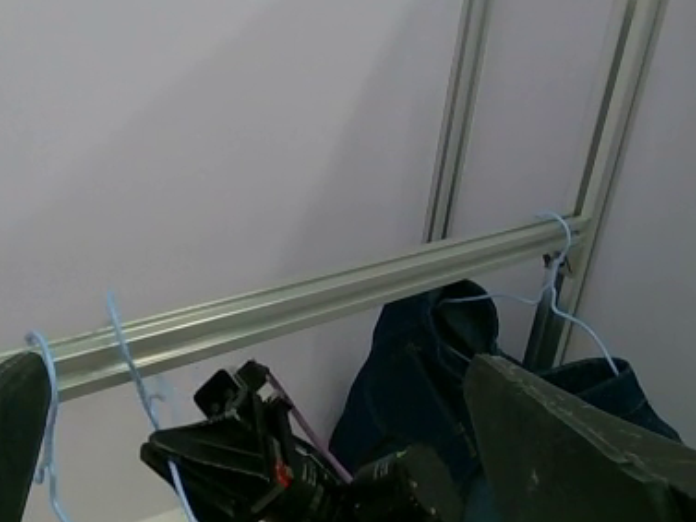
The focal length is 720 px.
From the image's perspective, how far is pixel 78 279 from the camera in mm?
776

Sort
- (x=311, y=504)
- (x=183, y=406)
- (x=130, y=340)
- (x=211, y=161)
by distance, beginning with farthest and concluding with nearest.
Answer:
(x=183, y=406), (x=211, y=161), (x=311, y=504), (x=130, y=340)

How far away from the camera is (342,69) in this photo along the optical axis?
2.986 ft

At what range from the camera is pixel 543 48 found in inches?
36.56

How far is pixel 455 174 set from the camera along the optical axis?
1.085 m

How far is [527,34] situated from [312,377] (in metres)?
0.558

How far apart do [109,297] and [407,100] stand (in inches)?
18.90

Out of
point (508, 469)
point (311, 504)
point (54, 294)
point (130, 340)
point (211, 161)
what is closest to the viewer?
point (508, 469)

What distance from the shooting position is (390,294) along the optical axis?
593 millimetres

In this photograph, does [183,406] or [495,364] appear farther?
[183,406]

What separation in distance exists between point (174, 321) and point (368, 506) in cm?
18.6

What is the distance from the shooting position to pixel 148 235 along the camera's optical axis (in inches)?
32.10

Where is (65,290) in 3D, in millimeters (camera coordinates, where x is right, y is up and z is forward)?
(-314, -33, 770)

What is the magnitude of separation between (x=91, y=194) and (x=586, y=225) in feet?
1.768

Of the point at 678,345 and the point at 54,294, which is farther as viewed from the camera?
the point at 678,345

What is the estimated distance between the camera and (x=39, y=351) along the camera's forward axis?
38.1 centimetres

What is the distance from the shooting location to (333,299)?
54.8cm

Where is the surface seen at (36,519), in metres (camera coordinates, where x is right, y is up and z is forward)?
(-0.389, -0.323, 0.850)

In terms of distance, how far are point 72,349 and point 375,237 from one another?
2.298ft

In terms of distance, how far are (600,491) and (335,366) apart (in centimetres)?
102.4

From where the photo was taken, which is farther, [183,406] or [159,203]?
[183,406]

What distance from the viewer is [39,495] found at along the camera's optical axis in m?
0.838

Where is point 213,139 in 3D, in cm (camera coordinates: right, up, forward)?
(-15.7, 14.1, 82.6)
